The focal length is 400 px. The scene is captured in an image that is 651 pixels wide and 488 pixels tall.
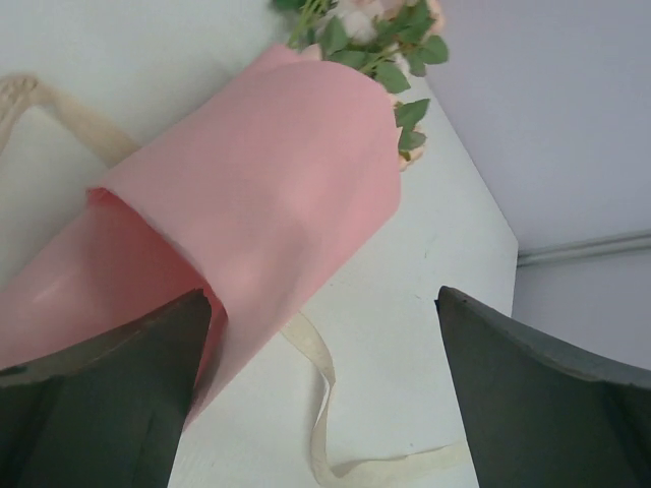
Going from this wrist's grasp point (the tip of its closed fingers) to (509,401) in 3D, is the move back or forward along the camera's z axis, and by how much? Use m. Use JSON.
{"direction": "back", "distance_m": 0.057}

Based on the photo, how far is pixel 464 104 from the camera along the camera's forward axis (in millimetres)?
668

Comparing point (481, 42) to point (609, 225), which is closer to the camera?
point (481, 42)

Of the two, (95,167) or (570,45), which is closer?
(95,167)

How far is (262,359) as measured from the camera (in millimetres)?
323

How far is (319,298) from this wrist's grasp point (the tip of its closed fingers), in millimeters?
236

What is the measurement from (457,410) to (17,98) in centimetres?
55.7

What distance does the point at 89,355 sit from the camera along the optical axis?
0.278 ft

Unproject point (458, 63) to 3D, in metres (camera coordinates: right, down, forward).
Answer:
(0.208, -0.294, 0.622)

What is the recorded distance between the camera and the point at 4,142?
0.739 ft

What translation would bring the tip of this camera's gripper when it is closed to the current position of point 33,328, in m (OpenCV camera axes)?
(-0.122, 0.016, 0.016)

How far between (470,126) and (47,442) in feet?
2.423

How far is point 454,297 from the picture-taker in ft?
0.439

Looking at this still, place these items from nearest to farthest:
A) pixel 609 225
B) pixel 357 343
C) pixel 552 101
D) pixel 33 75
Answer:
pixel 33 75 < pixel 357 343 < pixel 552 101 < pixel 609 225

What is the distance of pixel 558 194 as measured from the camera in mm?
726

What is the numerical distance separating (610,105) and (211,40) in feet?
1.885

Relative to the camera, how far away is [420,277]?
0.524 metres

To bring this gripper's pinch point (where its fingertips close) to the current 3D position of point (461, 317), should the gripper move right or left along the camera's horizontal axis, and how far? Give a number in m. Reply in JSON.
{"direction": "right", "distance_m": 0.044}

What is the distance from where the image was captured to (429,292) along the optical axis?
53.4 cm

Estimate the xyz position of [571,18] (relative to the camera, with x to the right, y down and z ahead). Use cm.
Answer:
(32.5, -30.7, 52.3)

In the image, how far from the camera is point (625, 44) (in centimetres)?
52.2

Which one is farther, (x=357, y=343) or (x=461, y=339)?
(x=357, y=343)

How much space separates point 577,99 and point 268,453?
0.641 m

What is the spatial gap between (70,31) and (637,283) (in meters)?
0.854

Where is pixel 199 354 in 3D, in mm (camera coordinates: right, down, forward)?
(-44, 37, 138)

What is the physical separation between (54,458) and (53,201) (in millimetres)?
217

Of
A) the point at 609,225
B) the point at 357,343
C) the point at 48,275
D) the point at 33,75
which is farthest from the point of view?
the point at 609,225
